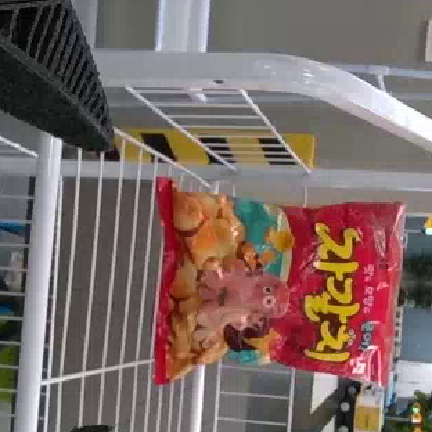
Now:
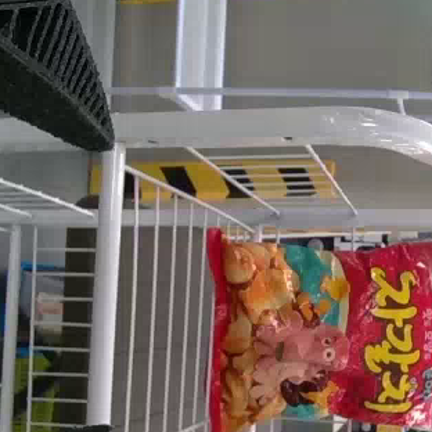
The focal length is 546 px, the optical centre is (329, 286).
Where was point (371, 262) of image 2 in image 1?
[316, 217]
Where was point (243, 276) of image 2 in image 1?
[190, 224]
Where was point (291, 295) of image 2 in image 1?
[236, 244]
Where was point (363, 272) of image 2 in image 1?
[308, 226]
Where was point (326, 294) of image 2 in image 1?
[270, 245]
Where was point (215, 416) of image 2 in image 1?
[160, 356]
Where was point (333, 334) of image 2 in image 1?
[274, 283]
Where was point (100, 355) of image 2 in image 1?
[35, 277]
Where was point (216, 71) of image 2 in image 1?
[200, 38]
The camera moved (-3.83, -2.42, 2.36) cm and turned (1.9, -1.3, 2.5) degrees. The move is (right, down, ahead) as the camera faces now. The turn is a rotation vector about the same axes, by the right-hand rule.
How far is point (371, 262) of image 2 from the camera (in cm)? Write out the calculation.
Match in image 1: (316, 217)
Lens distortion: small
With the camera's turn undone = (316, 217) rotated by (-1.9, 1.3, -2.5) degrees = (326, 236)
Parallax in x = 326 - 371 = -45 px
Pixels from centre = 326 - 329 = -3 px
Depth = (focal length * move right - pixels from centre * move ahead) / parallax = (546 * (-3.83) - (-3) * 2.36) / (-45) = (-2091.18 - (-7.08)) / (-45) = -2084.1 / (-45) = 46.3 cm
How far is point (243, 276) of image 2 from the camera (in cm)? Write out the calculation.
Match in image 1: (190, 224)
Lens distortion: small
With the camera's turn undone = (190, 224) rotated by (-1.9, 1.3, -2.5) degrees = (201, 248)
Parallax in x = 201 - 243 = -42 px
Pixels from centre = 201 - 329 = -128 px
Depth = (focal length * move right - pixels from centre * move ahead) / parallax = (546 * (-3.83) - (-128) * 2.36) / (-42) = (-2091.18 - (-302.08)) / (-42) = -1789.1 / (-42) = 42.6 cm
